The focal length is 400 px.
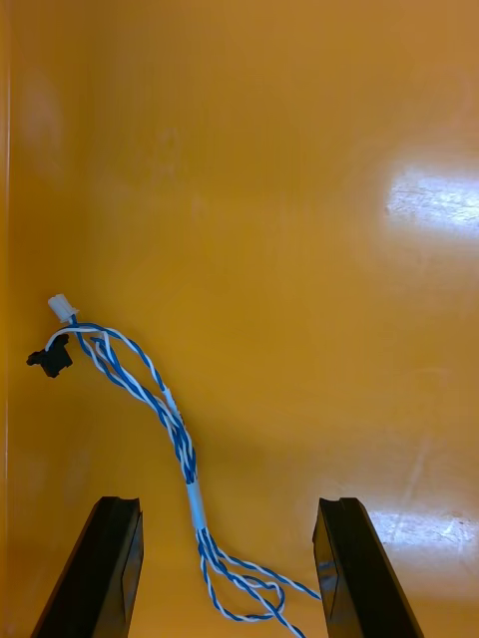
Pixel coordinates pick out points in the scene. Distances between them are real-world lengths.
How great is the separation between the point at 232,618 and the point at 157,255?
155 mm

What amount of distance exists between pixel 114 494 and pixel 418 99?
0.172 m

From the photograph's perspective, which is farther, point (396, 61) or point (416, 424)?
point (416, 424)

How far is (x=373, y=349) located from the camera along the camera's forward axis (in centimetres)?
13.7

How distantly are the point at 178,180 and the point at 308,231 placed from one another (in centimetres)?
4.4

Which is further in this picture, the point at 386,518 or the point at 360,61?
the point at 386,518

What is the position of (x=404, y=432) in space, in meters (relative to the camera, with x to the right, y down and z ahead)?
(0.064, 0.042, 0.145)

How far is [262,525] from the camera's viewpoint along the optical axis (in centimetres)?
15.5

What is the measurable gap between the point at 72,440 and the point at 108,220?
8.1 centimetres

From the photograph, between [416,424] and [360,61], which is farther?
[416,424]

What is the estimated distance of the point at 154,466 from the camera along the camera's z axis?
0.486 feet

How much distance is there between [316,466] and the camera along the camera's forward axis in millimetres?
148

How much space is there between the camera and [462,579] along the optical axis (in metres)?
0.162

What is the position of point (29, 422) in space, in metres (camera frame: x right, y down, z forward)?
(-0.074, 0.038, 0.143)

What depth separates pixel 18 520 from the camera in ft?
0.506

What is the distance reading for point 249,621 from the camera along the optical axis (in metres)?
0.167

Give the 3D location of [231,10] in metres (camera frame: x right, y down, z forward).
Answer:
(0.000, -0.088, 0.111)

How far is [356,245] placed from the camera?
5.03 inches

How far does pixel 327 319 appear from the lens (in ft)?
0.439

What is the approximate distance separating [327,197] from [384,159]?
0.068 ft

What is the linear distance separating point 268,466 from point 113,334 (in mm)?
75
